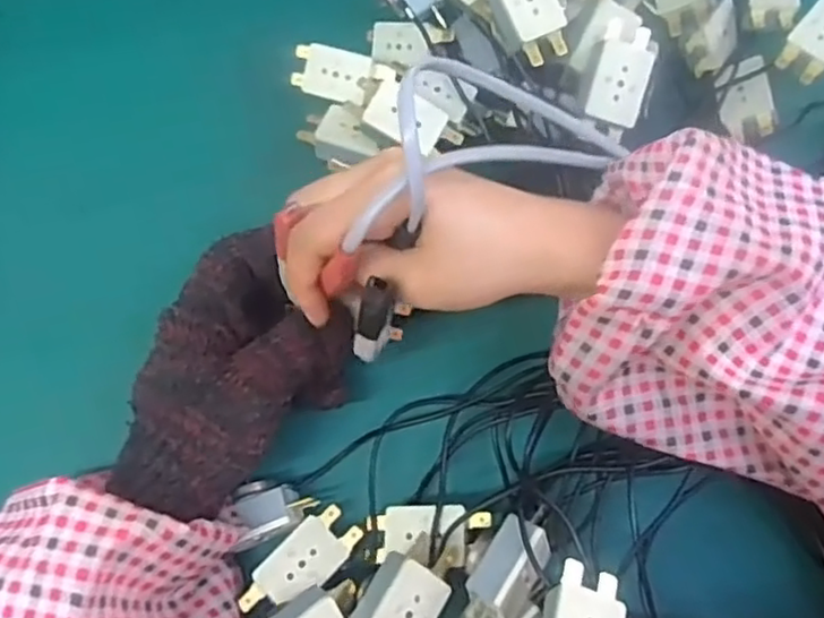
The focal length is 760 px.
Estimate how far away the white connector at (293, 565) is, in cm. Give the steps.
Opposite edges: (340, 512), (243, 612)
Real span ~ 6.5 cm
Span in pixels = sqrt((340 - 243)**2 + (612 - 512)**2) = 139 px
Depth = focal length * real span / span in pixels = 760 * 6.5 / 139 = 35.5 cm
